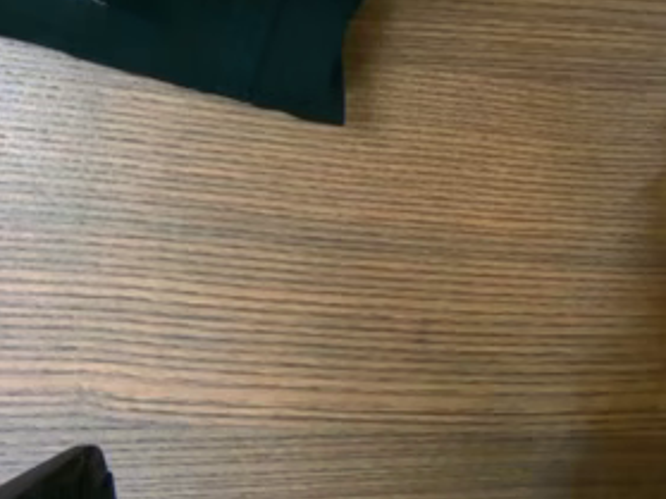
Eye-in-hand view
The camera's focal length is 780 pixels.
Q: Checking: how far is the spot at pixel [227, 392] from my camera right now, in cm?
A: 22.1 cm
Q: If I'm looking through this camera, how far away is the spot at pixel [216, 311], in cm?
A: 21.7 cm
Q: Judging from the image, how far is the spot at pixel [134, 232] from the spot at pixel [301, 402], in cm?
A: 6.3 cm
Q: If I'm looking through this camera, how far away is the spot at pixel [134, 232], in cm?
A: 21.4 cm
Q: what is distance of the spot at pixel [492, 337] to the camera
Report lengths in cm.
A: 22.0 cm
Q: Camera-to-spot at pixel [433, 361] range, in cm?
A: 22.0 cm
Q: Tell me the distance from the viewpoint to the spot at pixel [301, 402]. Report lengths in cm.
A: 22.1 cm
